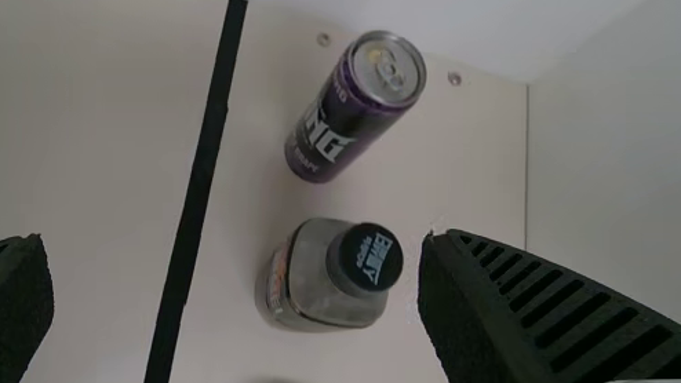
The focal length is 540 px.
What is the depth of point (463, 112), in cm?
54.1
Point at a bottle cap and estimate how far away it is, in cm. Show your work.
Pixel: (370, 255)
Endpoints: (370, 223), (370, 291)
Size in the image = 291 − 223 = 68 px
Real size ≈ 3.7 cm
Depth = focal length × real size ÷ size in the image = 540 × 3.7 ÷ 68 = 29.4 cm
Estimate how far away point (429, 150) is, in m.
0.518
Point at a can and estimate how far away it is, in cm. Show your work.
Pixel: (375, 83)
Endpoints: (326, 82), (379, 134)
Size in the image = √((379 − 326)² + (134 − 82)²) = 74 px
Real size ≈ 5.1 cm
Depth = focal length × real size ÷ size in the image = 540 × 5.1 ÷ 74 = 37.2 cm
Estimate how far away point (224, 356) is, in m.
0.421
